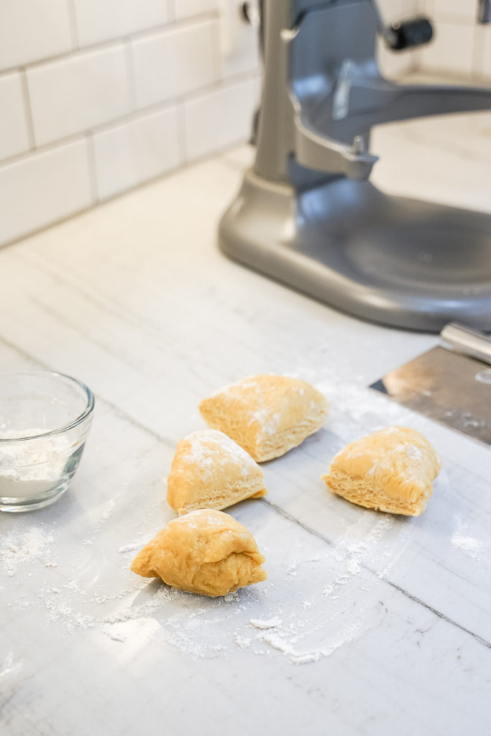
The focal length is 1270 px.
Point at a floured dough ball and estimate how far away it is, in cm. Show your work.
Pixel: (203, 554)
Endpoints: (139, 554), (264, 557)
Size in pixels = √((264 − 139)² + (557 − 554)²) = 125 px
Real size ≈ 8.0 cm
Depth = focal length × real size / size in pixels = 1270 × 8.0 / 125 = 81.3 cm
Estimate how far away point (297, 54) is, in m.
1.072
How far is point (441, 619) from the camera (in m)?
0.807
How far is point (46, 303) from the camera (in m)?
1.098
